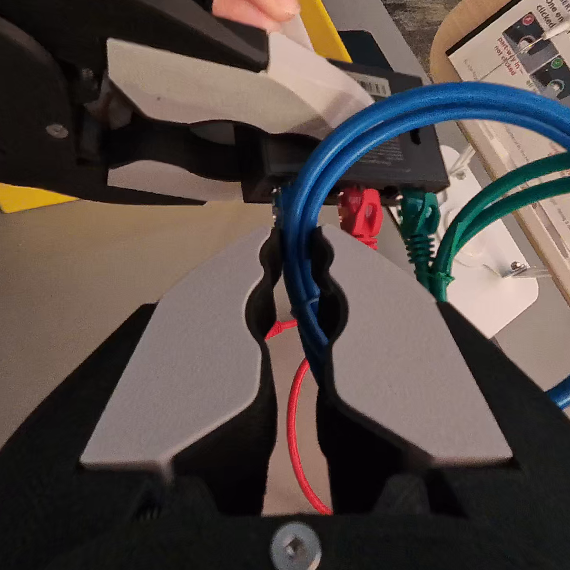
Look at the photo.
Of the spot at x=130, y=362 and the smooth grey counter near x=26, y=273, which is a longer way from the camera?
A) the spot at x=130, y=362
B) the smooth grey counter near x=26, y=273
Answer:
B) the smooth grey counter near x=26, y=273
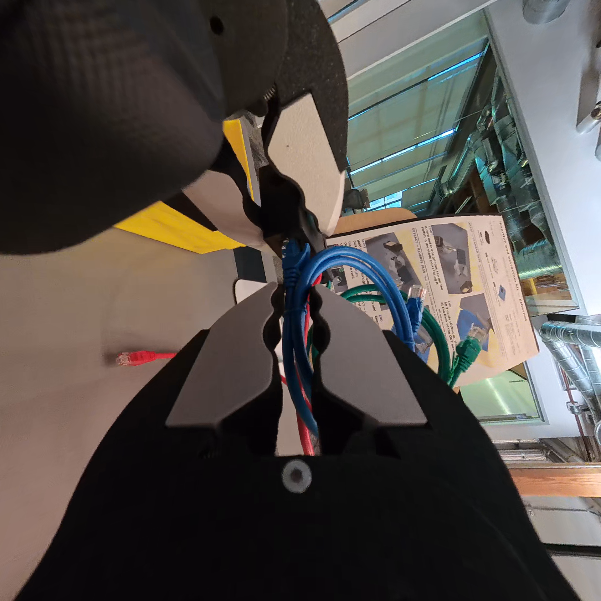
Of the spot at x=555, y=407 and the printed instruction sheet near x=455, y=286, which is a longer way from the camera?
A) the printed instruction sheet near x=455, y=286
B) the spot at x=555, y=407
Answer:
B) the spot at x=555, y=407
